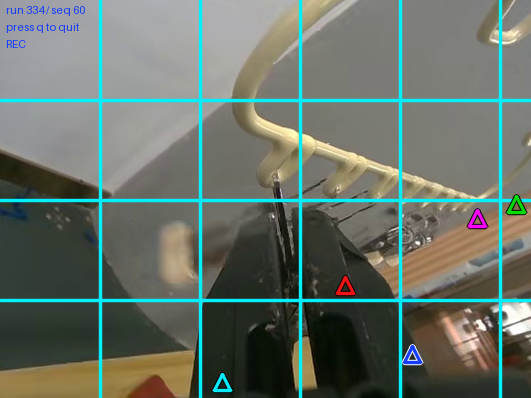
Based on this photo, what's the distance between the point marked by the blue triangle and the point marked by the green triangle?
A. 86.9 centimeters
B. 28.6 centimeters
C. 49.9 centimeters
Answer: C
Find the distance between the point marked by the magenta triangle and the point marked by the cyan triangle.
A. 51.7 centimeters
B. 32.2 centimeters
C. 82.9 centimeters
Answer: A
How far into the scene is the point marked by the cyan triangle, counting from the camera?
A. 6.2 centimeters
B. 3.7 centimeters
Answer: A
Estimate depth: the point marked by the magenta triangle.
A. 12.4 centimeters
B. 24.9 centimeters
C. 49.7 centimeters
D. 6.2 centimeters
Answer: C
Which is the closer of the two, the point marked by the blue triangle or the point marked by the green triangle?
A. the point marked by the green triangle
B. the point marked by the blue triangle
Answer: B
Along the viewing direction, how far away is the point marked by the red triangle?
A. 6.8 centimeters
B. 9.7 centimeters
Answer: A
